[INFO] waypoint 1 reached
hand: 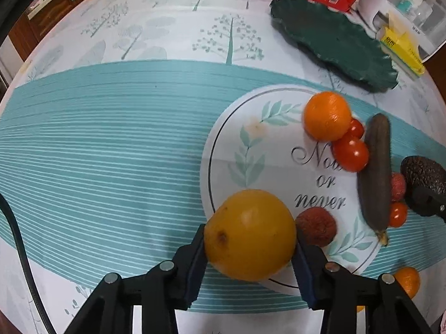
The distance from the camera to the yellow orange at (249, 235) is 8.6 centimeters.
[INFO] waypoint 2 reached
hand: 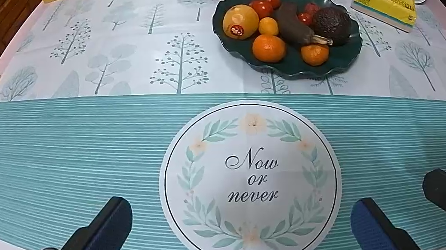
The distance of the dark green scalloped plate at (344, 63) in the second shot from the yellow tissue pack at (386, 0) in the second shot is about 21.1 centimeters.
